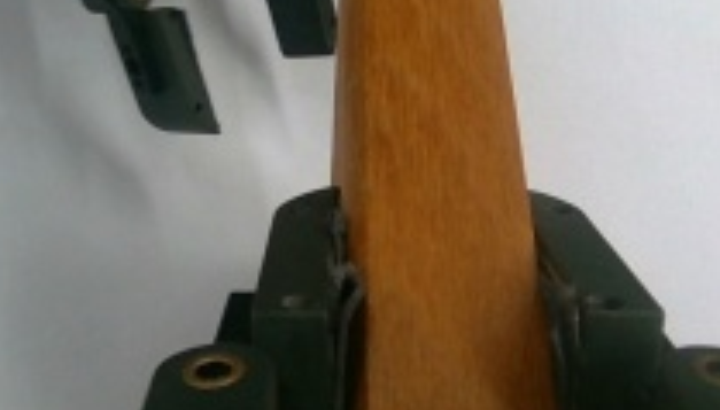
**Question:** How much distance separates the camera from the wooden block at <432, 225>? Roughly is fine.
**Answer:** roughly 87 mm

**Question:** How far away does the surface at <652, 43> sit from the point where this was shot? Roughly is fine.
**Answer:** roughly 409 mm

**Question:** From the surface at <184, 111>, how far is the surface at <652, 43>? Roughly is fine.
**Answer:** roughly 293 mm

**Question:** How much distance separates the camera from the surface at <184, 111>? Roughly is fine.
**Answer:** roughly 215 mm

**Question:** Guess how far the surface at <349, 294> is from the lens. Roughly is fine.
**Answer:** roughly 82 mm

